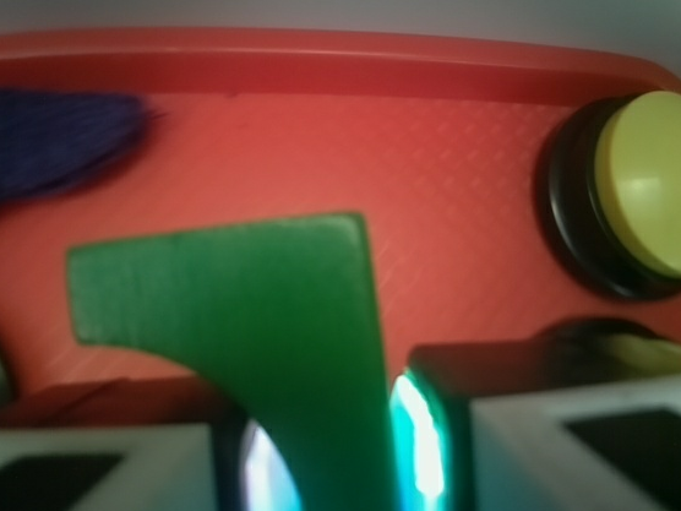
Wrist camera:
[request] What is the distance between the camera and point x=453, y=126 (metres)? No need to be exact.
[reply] 0.17 metres.
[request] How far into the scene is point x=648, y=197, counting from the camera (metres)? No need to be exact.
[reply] 0.13 metres.
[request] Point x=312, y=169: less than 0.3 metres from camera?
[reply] Yes.
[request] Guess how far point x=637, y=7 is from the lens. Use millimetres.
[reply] 139 millimetres.
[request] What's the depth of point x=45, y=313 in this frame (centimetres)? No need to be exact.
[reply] 14 centimetres.
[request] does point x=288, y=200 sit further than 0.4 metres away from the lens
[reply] No.
